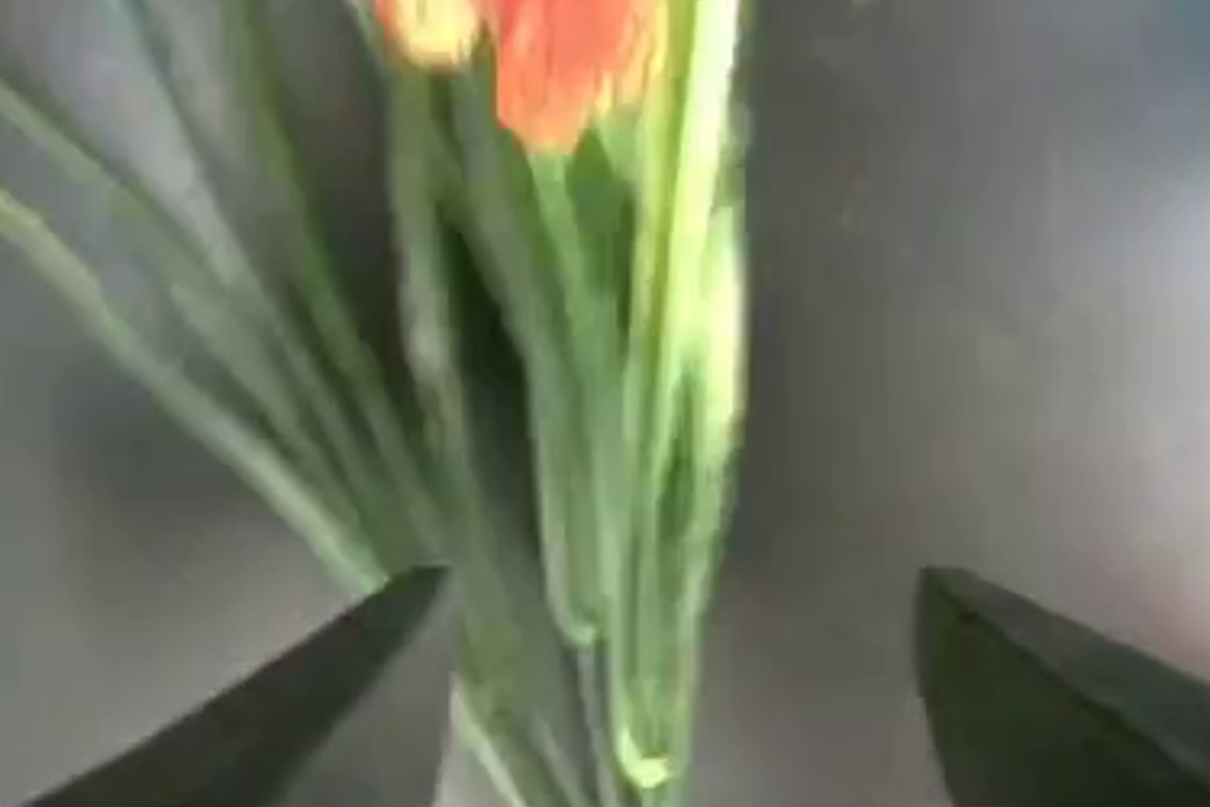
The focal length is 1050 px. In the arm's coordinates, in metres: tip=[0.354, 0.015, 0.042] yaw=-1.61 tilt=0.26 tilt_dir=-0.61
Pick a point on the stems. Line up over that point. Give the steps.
Stems: at (617, 453)
Spot straight below the gripper: (654, 547)
Error right in the image ≈ -0.006 m
Error up in the image ≈ 0.013 m
Image right, in the arm's axes = (cos(yaw), sin(yaw)) = (cos(-1.61), sin(-1.61)) = (-0.039, -0.999)
Image up, in the arm's axes = (-sin(yaw), cos(yaw)) = (0.999, -0.039)
Move = error right * image right + error up * image up = -0.006 * (-0.039, -0.999) + 0.013 * (0.999, -0.039) = (0.013, 0.005) m
Target = tip + move = (0.354, 0.015) + (0.013, 0.005) = (0.367, 0.020) m
Length of the move = sqrt(0.013^2 + 0.005^2) = 0.014 m
Lined up to begin with (within 0.02 m)? 0.014 < 0.02, so yes
